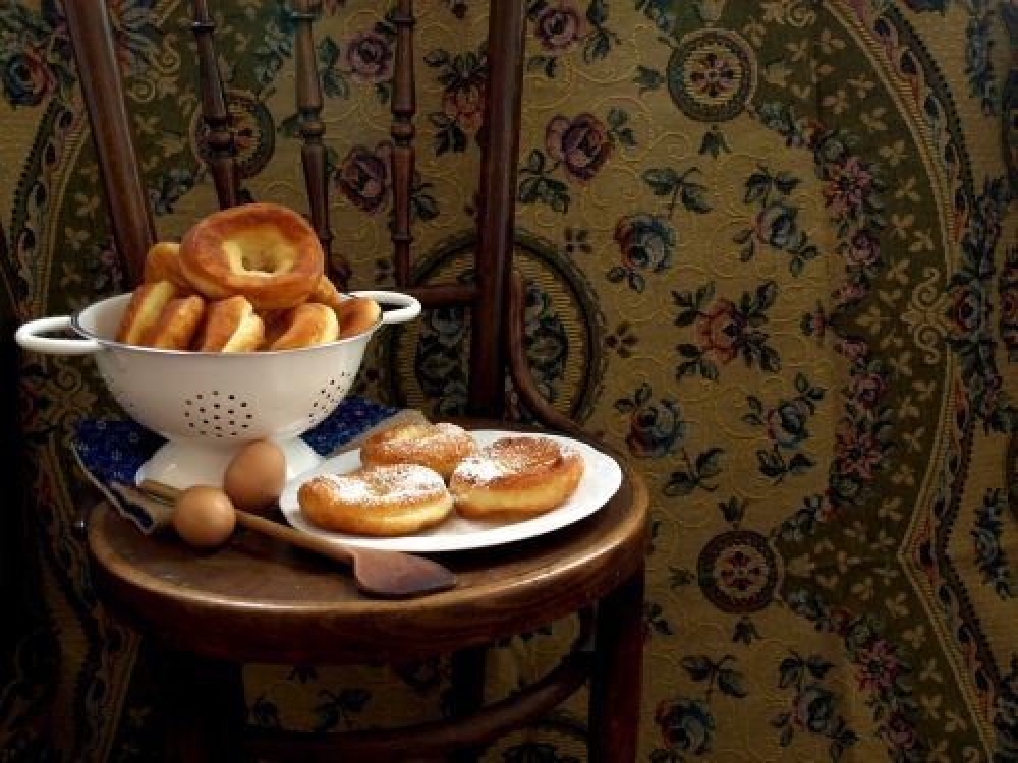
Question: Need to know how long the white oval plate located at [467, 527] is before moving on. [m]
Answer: 0.247 m

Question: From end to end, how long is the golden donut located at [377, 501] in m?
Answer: 0.112 m

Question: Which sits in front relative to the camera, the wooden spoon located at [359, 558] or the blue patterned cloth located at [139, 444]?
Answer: the wooden spoon

